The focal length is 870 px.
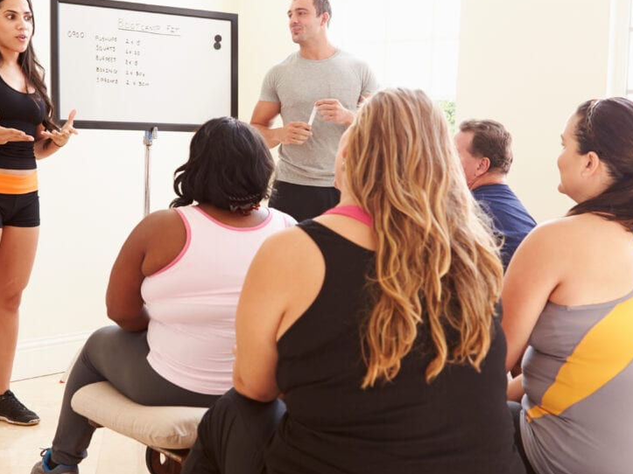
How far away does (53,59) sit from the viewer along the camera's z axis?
11.8 ft

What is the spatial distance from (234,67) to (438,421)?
2971mm

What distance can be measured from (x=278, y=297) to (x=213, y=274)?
0.75m

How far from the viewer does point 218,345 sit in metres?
2.21

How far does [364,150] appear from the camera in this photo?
4.79 ft

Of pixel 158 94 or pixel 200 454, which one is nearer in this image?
pixel 200 454

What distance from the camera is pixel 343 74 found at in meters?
3.85

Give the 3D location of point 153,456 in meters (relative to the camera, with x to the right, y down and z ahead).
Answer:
(-0.53, 0.71, 2.84)

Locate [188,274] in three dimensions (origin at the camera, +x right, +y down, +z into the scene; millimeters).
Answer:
(-311, 90, 2129)

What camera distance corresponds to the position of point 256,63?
5.28 meters

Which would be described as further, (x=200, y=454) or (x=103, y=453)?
(x=103, y=453)

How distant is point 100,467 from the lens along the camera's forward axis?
119 inches

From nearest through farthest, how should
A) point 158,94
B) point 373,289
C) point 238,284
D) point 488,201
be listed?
point 373,289 → point 238,284 → point 488,201 → point 158,94

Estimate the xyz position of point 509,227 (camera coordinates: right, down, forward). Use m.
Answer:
(0.60, -0.03, 2.70)

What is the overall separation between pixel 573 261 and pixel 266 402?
645 mm

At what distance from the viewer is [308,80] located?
386 cm

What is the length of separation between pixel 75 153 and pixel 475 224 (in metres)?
3.29

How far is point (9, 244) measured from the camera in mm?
3304

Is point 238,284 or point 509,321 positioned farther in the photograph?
point 238,284

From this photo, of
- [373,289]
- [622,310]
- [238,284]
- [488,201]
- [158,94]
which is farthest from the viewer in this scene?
[158,94]

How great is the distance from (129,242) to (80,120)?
5.42 ft

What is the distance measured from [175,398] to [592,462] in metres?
1.04

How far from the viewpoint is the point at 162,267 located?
85.1 inches
